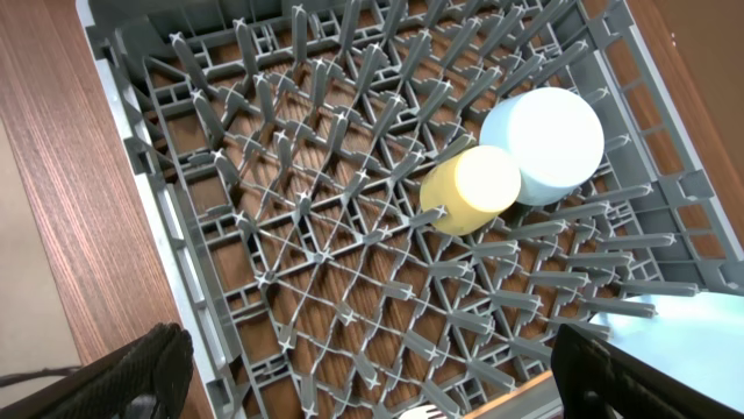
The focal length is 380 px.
fingertips to the yellow cup, forward component along the approach axis only?
Answer:
21.6 centimeters
left or right for the yellow cup
Answer:
right
